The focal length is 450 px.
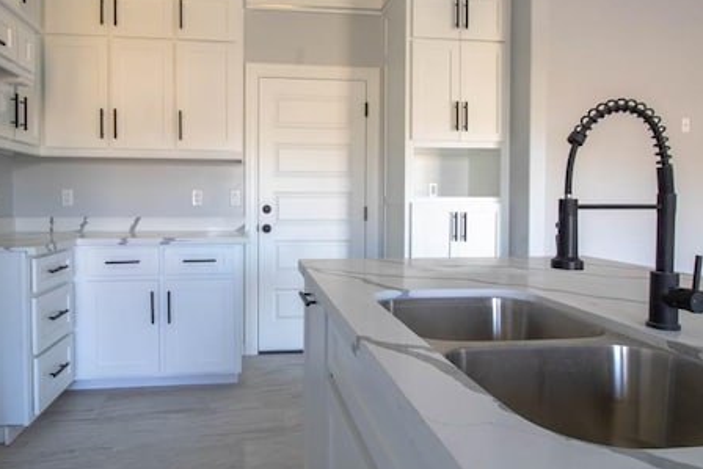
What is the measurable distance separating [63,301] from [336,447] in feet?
6.22

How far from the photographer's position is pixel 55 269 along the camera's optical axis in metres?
2.11

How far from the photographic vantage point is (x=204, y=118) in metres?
2.76

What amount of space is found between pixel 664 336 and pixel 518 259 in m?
0.94

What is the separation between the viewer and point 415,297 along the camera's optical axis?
46.0 inches

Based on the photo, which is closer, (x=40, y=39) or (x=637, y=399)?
(x=637, y=399)

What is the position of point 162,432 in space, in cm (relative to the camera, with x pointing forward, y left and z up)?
(210, 91, -94)

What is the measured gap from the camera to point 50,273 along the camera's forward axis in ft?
6.78

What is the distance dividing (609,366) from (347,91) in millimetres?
2796

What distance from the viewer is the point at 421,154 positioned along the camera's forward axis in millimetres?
3250

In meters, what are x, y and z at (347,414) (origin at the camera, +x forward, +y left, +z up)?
(0.93, 0.01, -0.36)

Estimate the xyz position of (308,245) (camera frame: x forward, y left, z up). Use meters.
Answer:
(3.29, 0.33, -0.08)

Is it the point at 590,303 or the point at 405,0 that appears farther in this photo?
the point at 405,0

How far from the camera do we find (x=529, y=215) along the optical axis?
2.83 m

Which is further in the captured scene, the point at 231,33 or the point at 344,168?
the point at 344,168

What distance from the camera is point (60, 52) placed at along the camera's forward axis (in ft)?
8.23

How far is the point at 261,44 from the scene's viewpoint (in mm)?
3107

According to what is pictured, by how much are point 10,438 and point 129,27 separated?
2.33 m

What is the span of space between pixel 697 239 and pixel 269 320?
326 centimetres

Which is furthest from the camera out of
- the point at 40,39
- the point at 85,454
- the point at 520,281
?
the point at 40,39

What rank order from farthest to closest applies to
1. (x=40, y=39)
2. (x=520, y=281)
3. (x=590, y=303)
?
(x=40, y=39), (x=520, y=281), (x=590, y=303)

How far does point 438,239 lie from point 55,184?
99.6 inches

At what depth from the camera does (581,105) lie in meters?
3.45
